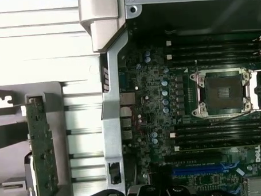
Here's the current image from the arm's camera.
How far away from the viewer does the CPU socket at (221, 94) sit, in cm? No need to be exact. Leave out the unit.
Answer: 34
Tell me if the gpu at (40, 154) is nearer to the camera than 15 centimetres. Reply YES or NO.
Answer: NO
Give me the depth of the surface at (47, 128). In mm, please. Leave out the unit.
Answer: 340
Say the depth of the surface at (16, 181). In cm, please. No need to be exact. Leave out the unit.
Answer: 35
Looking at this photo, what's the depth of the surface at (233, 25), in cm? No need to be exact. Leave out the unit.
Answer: 31
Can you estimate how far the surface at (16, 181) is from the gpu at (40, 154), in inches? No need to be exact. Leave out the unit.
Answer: 3
